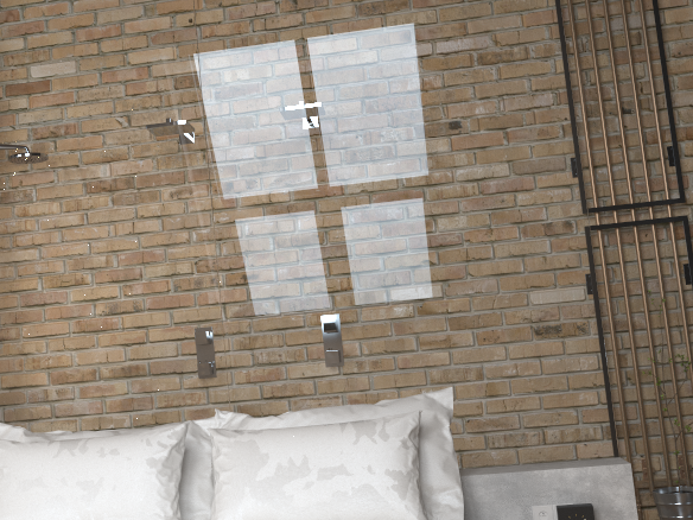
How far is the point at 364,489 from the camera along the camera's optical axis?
3.35 meters

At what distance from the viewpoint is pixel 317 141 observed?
409 cm

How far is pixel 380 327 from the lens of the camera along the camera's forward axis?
13.2 feet

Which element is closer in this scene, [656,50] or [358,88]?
[358,88]

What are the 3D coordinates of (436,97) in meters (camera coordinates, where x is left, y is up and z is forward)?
(-0.34, 0.62, 4.07)

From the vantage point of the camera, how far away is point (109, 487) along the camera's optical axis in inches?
135

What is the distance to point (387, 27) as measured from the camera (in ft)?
13.5

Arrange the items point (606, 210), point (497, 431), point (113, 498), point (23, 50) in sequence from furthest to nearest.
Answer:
point (606, 210), point (23, 50), point (497, 431), point (113, 498)

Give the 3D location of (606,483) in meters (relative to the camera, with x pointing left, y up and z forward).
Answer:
(-0.89, -0.77, 3.71)

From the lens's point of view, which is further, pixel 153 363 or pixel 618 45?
pixel 618 45

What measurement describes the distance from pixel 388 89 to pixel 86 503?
6.25 ft

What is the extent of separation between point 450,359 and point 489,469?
42 centimetres

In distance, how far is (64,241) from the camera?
4.13m

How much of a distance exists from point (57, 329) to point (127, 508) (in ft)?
3.26

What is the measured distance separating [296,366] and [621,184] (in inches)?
74.0

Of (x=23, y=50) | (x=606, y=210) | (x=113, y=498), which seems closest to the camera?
(x=113, y=498)

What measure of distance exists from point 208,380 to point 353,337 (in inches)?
23.0

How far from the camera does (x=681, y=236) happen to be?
492cm

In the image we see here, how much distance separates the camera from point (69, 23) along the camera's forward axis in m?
4.21

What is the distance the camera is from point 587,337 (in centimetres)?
396

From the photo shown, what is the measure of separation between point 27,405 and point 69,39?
1.49 m

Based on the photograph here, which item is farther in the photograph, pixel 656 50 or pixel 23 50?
pixel 656 50

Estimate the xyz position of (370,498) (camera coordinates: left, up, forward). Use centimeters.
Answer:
(-7, -75, 333)
